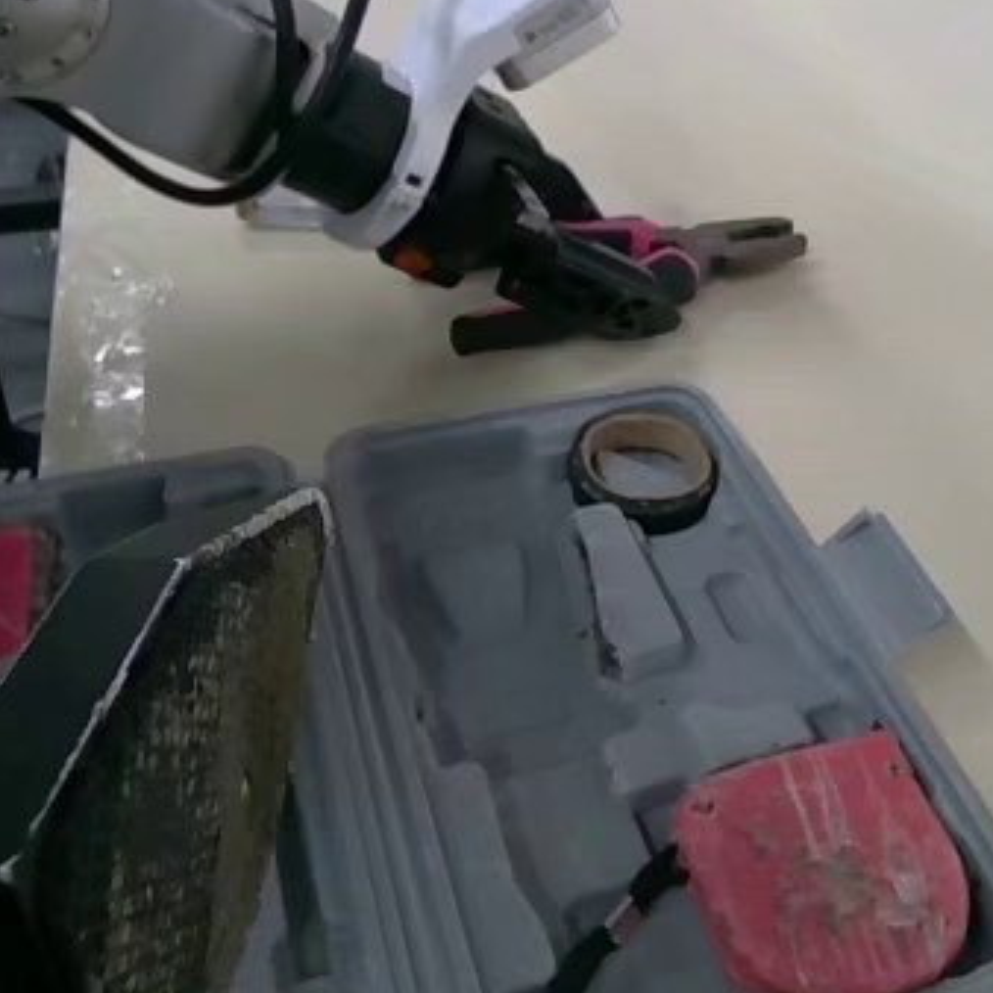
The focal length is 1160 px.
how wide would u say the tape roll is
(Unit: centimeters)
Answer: 4.4
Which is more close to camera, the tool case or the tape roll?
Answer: tool case
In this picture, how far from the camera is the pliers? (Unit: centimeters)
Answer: 43.8
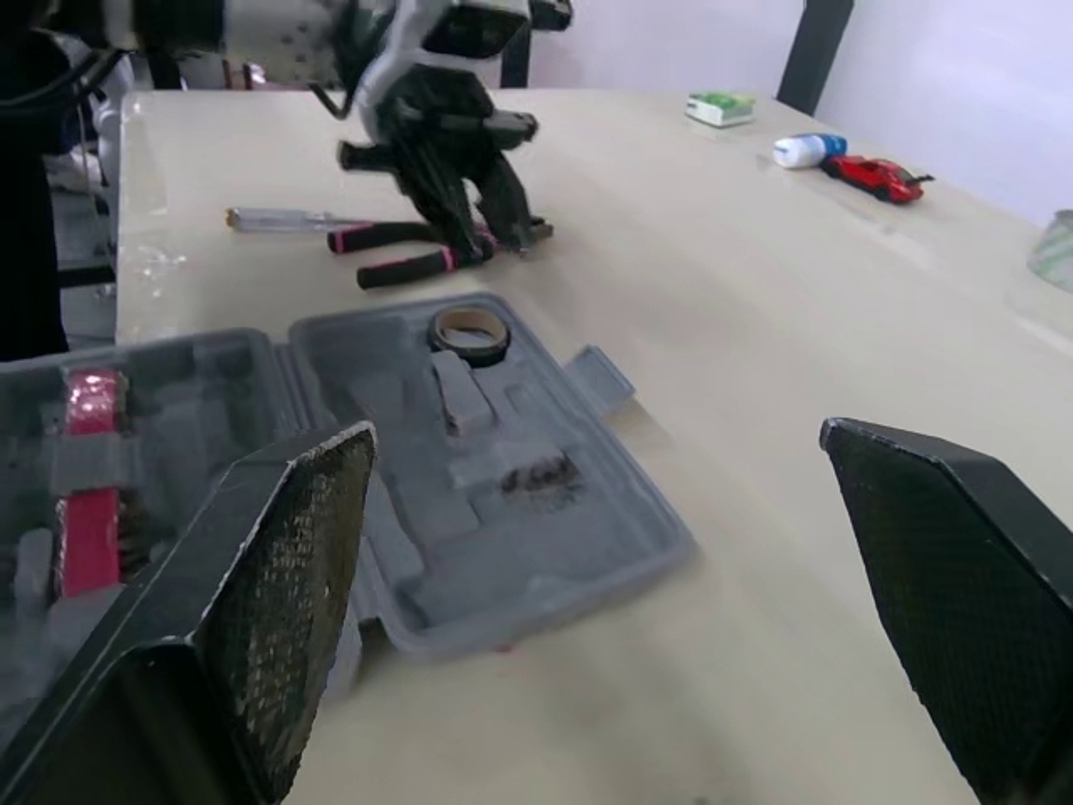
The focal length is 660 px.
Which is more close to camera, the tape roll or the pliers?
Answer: tape roll
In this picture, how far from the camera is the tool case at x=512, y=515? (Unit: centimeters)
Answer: 26.7
